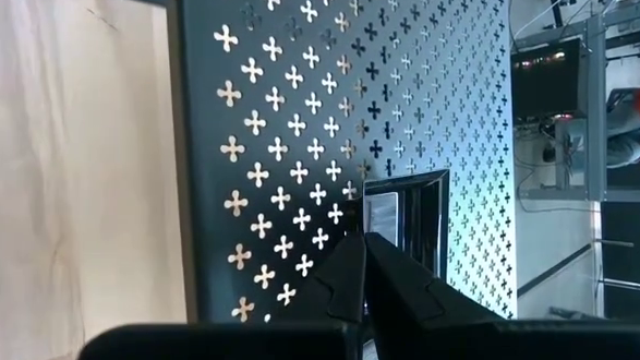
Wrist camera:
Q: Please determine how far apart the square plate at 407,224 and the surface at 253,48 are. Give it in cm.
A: 8.6 cm
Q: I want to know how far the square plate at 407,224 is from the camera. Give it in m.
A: 0.140 m
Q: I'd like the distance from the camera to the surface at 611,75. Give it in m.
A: 2.198 m
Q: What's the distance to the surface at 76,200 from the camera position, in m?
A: 0.193 m
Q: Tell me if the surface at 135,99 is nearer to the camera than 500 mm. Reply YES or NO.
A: YES
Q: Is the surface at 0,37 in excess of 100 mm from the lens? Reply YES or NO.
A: YES
